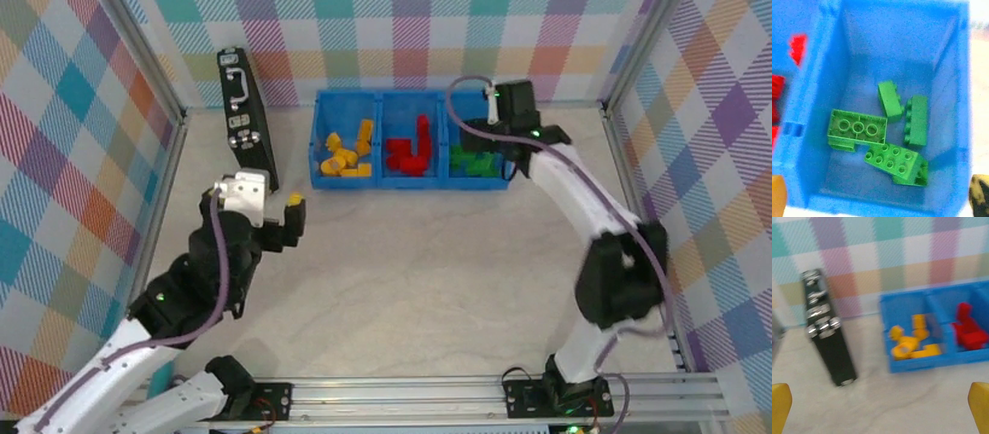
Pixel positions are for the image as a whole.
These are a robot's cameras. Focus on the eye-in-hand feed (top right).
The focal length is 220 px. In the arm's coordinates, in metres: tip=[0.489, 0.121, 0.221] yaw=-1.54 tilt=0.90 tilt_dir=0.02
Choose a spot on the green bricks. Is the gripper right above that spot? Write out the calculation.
Green bricks: at (858, 129)
Spot straight below the gripper: (875, 199)
Offset right in the image ≈ -0.019 m
Offset up in the image ≈ 0.073 m
Image right, in the arm's axes = (cos(yaw), sin(yaw)) = (cos(-1.54), sin(-1.54)) = (0.031, -1.000)
Image up, in the arm's axes = (-sin(yaw), cos(yaw)) = (1.000, 0.031)
Move = offset right × image right + offset up × image up = -0.019 × (0.031, -1.000) + 0.073 × (1.000, 0.031) = (0.072, 0.021) m
Target = tip + move = (0.489, 0.121) + (0.072, 0.021) = (0.561, 0.142) m
Length of the move = √(0.072² + 0.021²) = 0.075 m
Lined up (within 0.02 m)? 0.075 ≥ 0.02, so no
